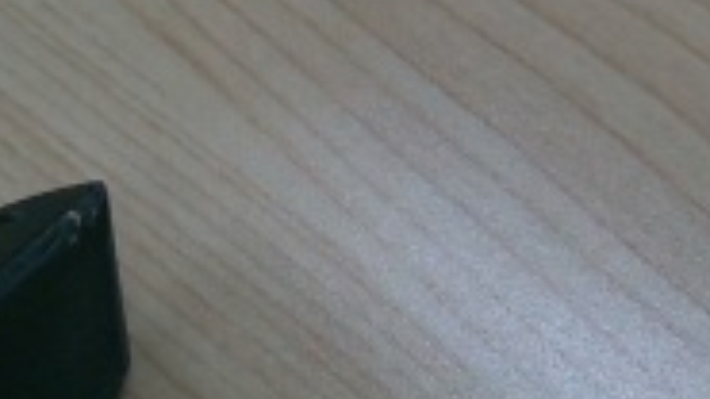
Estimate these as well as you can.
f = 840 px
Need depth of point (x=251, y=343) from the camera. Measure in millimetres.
around 102mm
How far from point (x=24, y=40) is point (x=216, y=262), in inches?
around 1.8in
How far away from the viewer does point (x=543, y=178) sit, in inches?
around 4.2in
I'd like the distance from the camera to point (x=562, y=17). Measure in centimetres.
around 11.5cm
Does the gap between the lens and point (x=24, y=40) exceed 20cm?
no
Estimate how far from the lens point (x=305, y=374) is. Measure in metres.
around 0.100m
